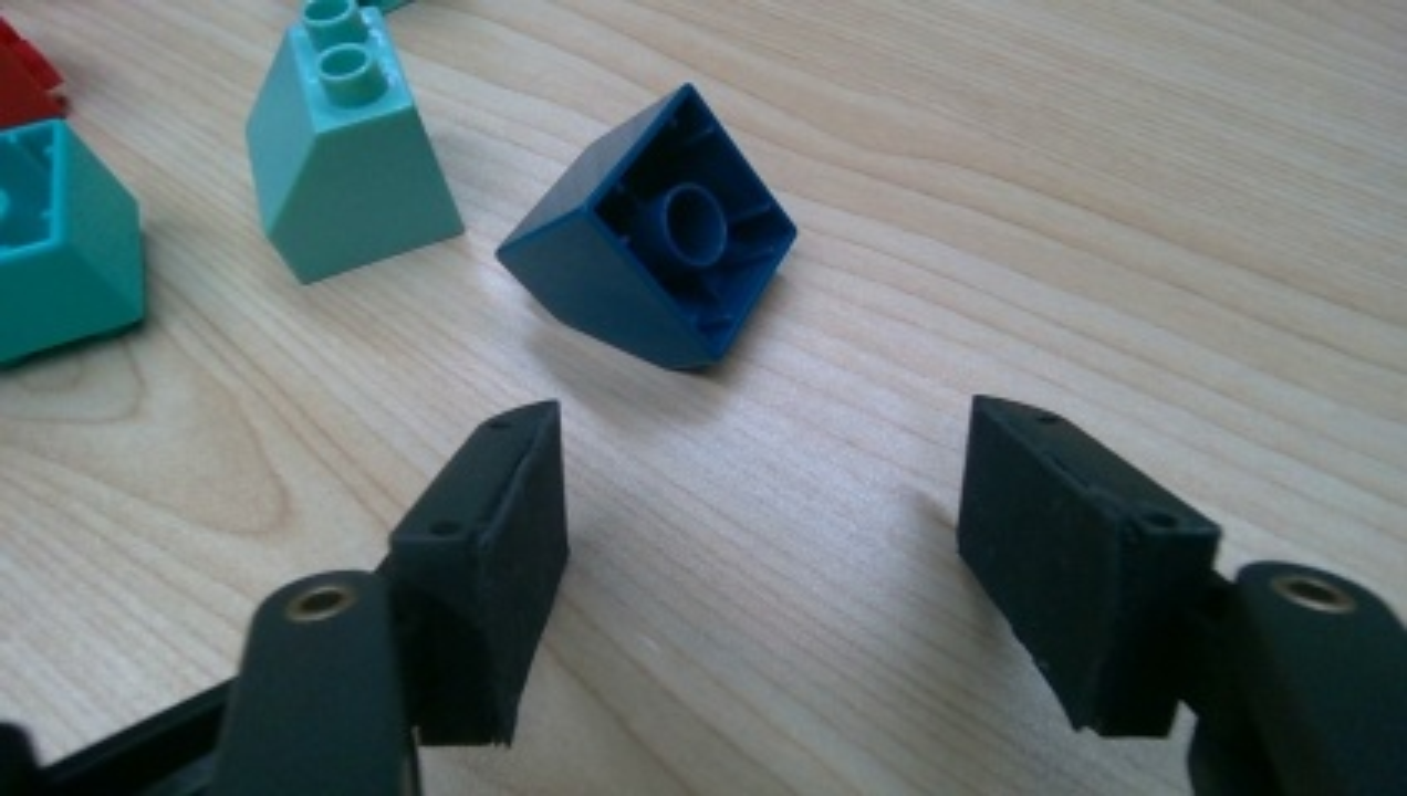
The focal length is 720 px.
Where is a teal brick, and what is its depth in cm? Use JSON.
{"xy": [54, 233], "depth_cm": 10.9}
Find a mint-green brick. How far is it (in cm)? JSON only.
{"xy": [346, 157], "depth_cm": 11.8}
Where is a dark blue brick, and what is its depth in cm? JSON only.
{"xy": [655, 233], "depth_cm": 10.9}
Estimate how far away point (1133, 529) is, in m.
0.062
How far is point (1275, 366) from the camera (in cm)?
12.2
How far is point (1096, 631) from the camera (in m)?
0.066
